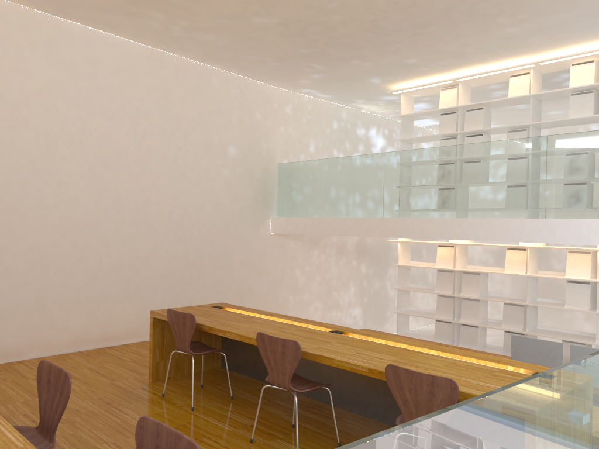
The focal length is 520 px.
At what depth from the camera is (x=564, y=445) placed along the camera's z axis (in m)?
2.23

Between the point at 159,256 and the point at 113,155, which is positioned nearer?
the point at 113,155

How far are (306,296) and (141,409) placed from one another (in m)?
4.24

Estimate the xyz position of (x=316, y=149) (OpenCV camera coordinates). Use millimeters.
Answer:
(263, -1148, 7921)

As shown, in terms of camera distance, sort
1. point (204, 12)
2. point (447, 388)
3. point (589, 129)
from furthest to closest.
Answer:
point (589, 129)
point (204, 12)
point (447, 388)

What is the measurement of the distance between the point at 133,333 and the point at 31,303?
1161mm

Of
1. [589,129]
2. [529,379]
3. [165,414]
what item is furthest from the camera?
[589,129]

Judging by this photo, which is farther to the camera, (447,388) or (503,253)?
(503,253)

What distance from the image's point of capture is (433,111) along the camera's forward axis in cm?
681

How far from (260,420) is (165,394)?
3.07 ft

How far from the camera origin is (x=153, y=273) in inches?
236

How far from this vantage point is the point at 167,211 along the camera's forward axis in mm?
6119

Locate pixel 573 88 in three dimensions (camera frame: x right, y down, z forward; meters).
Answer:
(2.95, -1.47, 5.59)

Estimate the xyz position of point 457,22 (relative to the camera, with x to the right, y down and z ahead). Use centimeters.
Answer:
(151, -193, 496)

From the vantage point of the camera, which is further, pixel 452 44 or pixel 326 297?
pixel 326 297

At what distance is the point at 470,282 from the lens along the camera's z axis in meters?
6.52

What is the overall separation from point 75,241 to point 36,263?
0.43 metres

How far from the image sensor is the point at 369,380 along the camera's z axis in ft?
12.0

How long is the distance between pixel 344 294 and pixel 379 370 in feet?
18.8

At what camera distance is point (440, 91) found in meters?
7.06

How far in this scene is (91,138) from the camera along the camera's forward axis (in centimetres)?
547

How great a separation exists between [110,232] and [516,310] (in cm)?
472

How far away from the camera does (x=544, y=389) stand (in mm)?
2107
